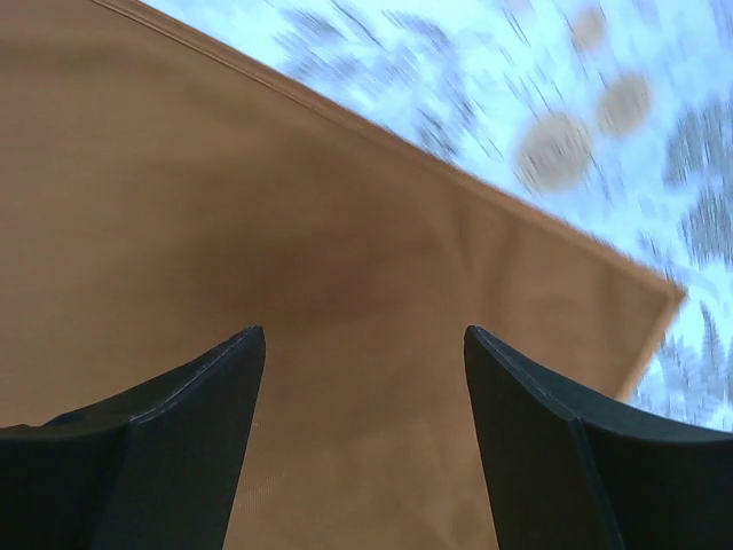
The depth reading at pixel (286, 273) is 19.9 cm.
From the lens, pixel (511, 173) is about 20.5 cm away.
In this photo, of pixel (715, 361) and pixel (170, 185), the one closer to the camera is pixel (170, 185).
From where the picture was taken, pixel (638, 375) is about 24.5 cm away.
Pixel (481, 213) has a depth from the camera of 20.7 cm.
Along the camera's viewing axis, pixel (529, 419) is 8.9 cm out.
